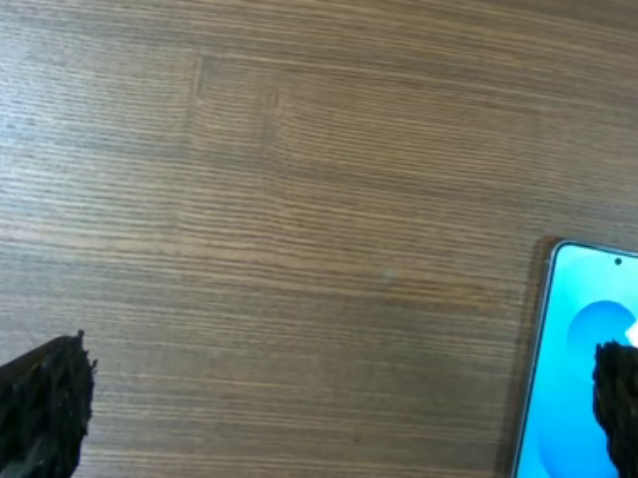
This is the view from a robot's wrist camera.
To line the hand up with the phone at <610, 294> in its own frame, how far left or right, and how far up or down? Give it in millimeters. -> Right by 132mm, down by 102mm.
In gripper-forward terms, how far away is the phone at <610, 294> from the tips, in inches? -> Roughly 5.9in.
